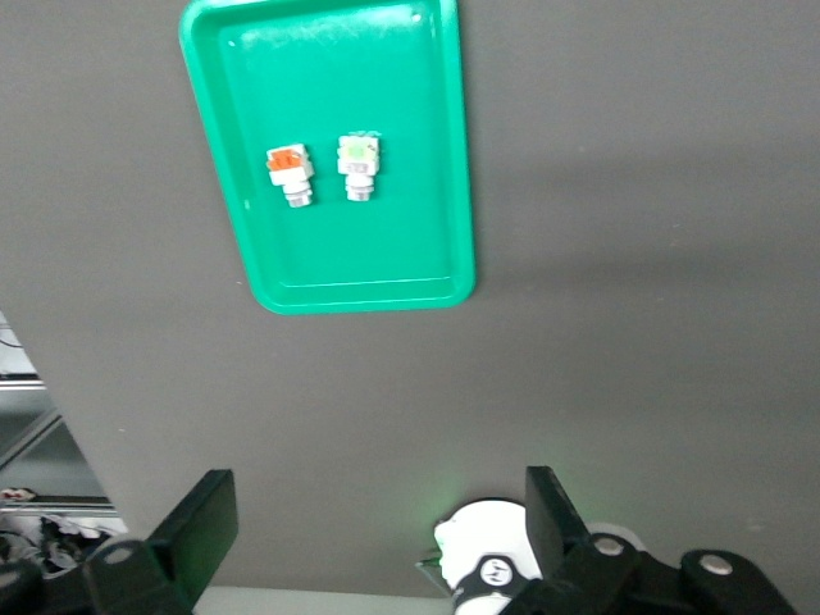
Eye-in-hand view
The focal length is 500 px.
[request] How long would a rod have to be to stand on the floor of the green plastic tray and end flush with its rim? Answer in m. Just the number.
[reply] 0.029
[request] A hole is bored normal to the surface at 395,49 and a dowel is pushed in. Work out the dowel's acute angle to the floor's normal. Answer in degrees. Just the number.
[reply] 1
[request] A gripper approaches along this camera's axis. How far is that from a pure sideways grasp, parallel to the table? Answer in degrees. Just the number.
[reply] 61
